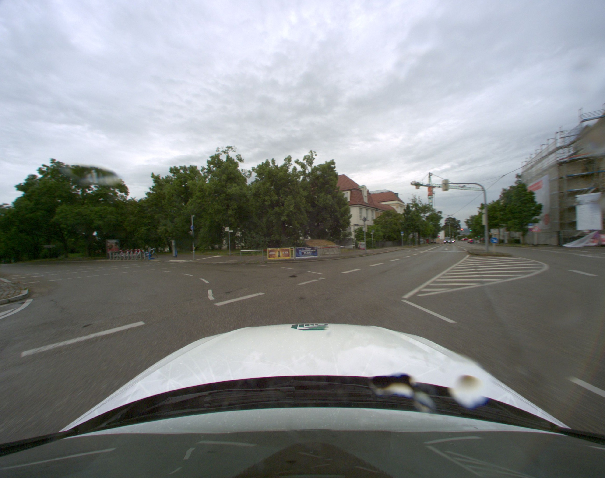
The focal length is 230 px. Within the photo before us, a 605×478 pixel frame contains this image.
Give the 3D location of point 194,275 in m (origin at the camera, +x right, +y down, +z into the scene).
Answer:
(-5.40, 1.82, 10.90)

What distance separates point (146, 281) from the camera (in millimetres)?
9564

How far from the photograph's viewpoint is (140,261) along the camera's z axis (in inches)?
901

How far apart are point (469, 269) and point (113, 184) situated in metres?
43.0

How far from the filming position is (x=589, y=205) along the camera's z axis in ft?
89.3

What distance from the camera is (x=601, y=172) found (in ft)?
95.6

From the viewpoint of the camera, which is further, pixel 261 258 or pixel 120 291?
pixel 261 258

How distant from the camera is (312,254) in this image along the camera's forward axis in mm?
18715

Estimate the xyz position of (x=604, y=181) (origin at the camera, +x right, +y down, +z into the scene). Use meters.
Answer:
(38.19, -7.04, 29.01)

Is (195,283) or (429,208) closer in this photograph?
(195,283)

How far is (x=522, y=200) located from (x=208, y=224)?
45.2 metres

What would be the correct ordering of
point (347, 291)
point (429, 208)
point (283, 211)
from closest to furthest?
point (347, 291), point (283, 211), point (429, 208)

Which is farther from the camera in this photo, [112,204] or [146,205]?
[112,204]

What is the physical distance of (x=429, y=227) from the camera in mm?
64162

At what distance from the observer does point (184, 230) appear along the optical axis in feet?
103

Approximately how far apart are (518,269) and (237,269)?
13.4 m

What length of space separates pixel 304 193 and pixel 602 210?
122 feet

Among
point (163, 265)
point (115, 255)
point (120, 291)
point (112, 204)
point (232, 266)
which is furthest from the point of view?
point (112, 204)

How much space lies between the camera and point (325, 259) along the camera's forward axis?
1826 cm

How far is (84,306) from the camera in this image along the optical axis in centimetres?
590

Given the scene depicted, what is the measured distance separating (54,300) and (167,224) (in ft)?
82.4

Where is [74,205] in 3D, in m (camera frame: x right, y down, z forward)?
(-31.06, -4.26, 30.24)

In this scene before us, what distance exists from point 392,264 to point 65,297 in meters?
13.3
